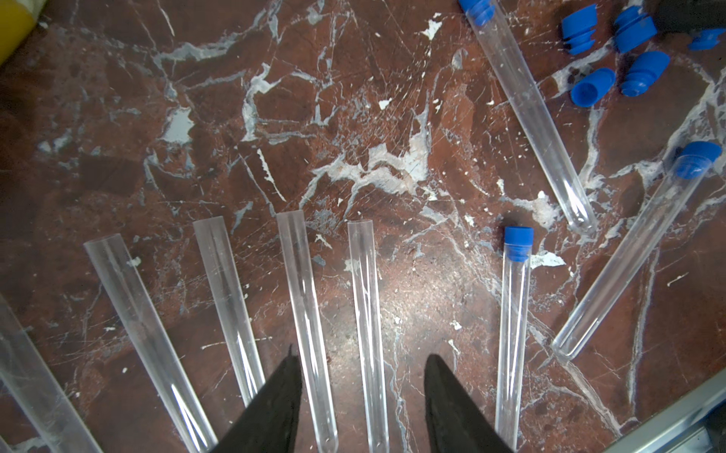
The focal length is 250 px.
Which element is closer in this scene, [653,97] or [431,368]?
[431,368]

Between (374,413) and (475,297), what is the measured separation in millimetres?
101

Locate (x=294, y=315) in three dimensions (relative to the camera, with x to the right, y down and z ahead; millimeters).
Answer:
(-42, 53, 161)

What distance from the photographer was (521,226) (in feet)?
0.56

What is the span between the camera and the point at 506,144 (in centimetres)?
16.3

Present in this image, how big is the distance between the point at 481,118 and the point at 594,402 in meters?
0.21

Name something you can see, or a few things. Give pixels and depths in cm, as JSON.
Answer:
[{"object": "loose stoppers", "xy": [593, 85], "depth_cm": 15.0}, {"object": "table", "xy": [393, 118], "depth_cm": 15.5}]

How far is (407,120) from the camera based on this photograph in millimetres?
156

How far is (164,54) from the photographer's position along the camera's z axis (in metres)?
0.14

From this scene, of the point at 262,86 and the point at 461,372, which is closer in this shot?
the point at 262,86

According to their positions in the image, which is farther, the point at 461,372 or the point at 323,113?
the point at 461,372

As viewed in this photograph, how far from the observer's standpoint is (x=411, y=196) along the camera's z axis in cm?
16.1

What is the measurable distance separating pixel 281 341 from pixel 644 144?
271 millimetres

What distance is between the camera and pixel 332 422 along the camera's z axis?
171mm

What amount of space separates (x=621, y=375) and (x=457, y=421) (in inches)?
8.67

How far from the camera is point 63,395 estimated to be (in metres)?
0.15

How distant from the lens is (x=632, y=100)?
16.8 centimetres

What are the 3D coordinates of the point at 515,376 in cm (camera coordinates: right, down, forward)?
(10.9, 10.0, 18.1)
